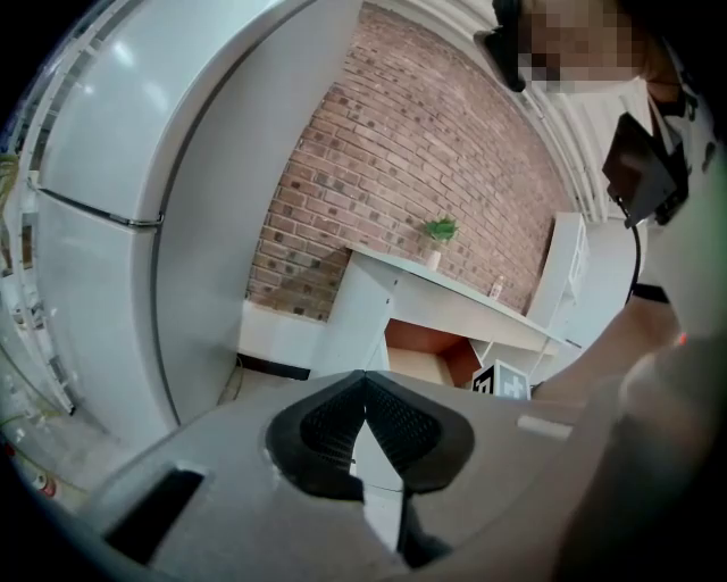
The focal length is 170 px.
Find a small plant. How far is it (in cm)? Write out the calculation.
Location: (443, 229)
Edge pixels: (427, 235), (456, 226)
Size in pixels = √((456 − 427)² + (235 − 226)²) = 30 px
Real size ≈ 13.5 cm
Distance from the camera = focal length × real size ÷ size in pixels = 170 × 13.5 ÷ 30 = 76.5 cm
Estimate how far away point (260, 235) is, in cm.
65.7
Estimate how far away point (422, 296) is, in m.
0.275
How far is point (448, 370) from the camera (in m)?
0.451
